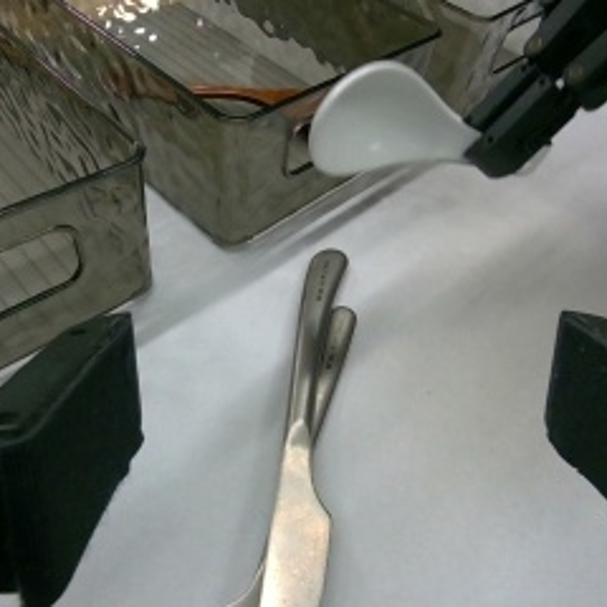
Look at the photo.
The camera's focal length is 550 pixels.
Find the true width of the white spoon.
Around 38 millimetres.
Let me know the depth of the white spoon.
Around 203 millimetres.
